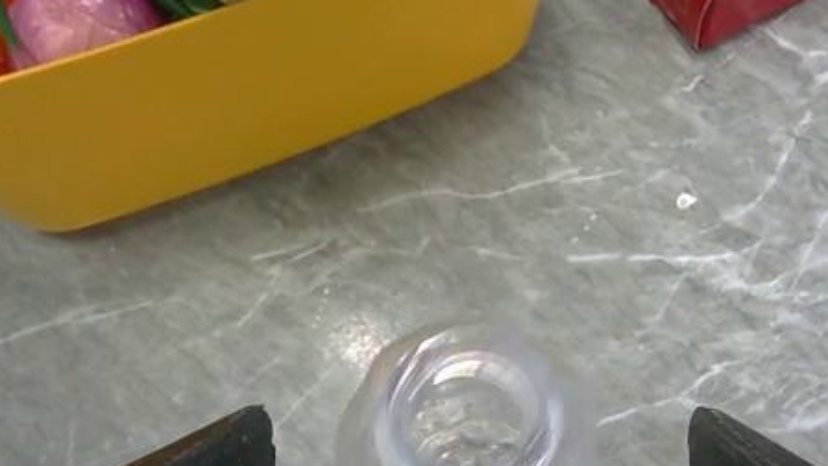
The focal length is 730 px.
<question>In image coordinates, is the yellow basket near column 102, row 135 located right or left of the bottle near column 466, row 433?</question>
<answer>Left.</answer>
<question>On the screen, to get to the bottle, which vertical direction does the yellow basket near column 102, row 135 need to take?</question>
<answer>Down.</answer>
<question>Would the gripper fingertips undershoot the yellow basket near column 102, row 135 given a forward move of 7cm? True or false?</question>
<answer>True.</answer>
